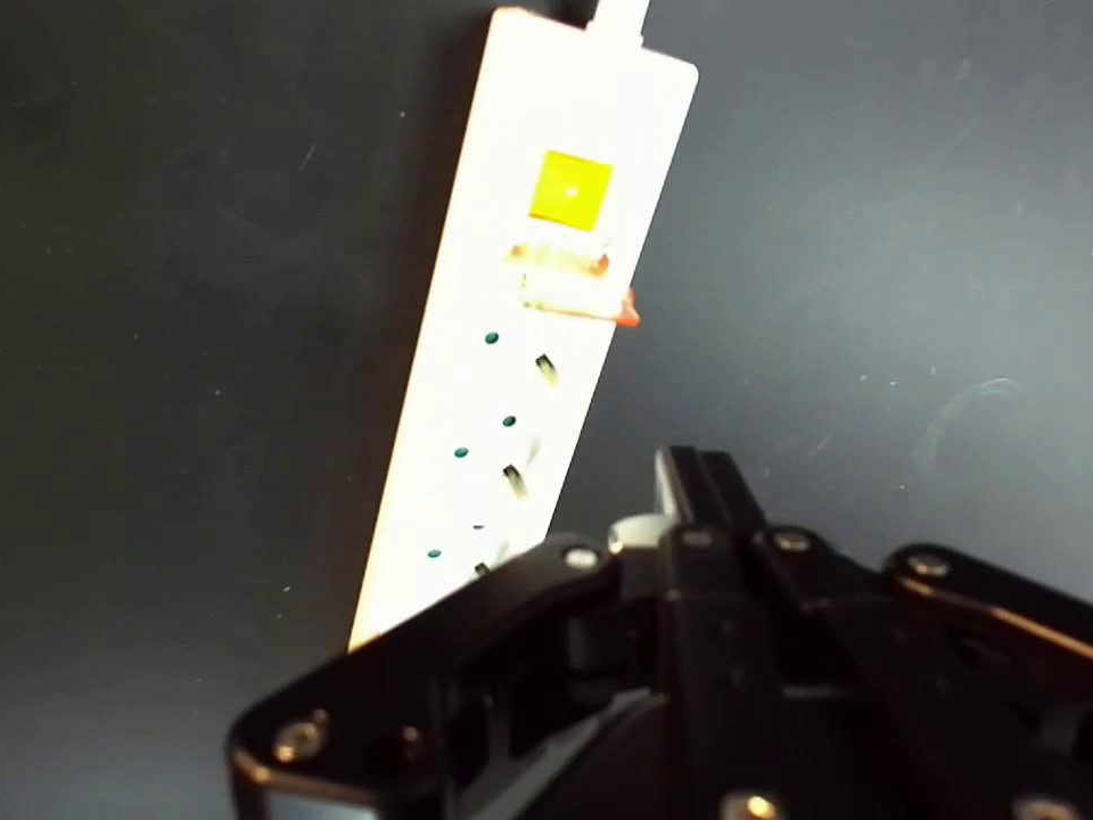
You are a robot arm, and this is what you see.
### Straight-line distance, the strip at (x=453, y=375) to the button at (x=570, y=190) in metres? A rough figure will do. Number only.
0.06

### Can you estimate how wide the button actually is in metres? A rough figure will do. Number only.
0.02

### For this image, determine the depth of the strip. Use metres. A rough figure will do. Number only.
0.25

